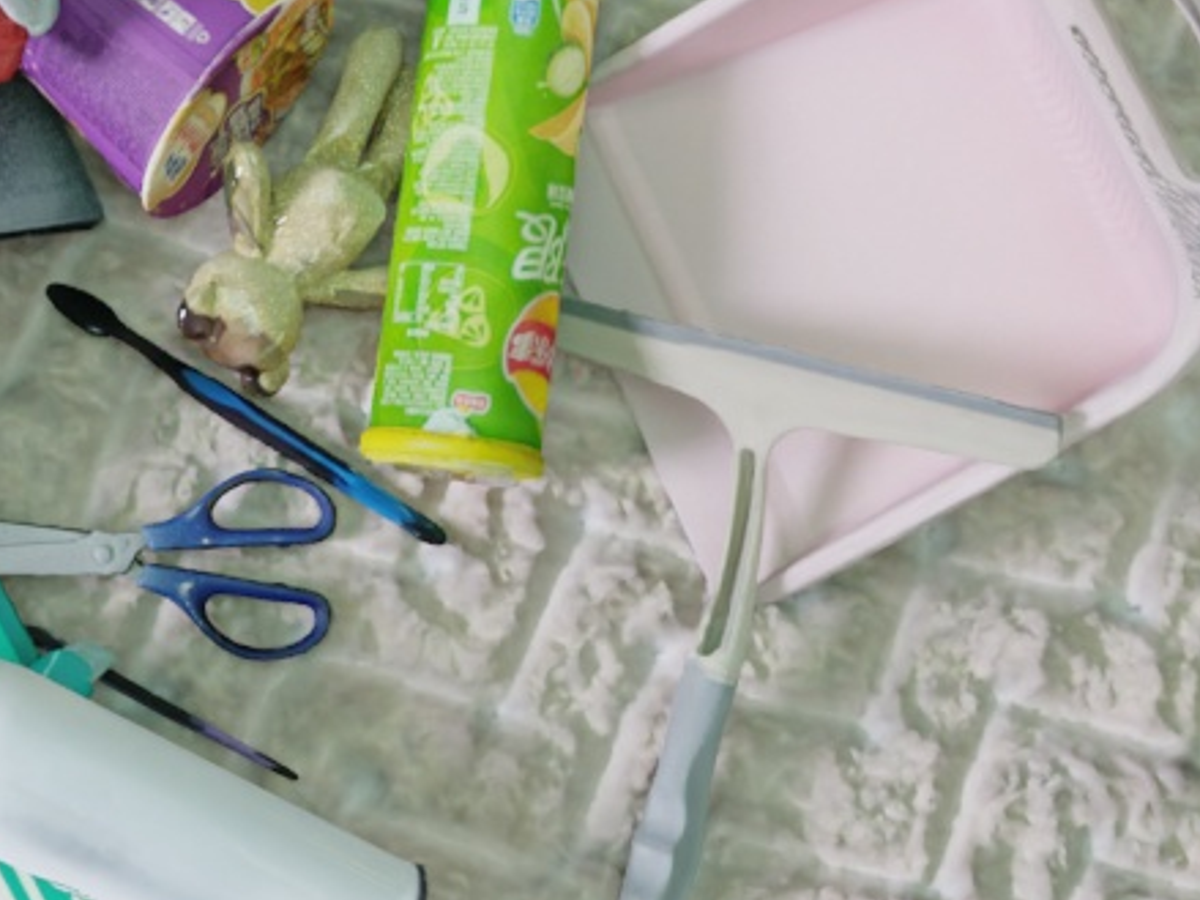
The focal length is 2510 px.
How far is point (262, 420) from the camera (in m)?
0.996
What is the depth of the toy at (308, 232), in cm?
100.4
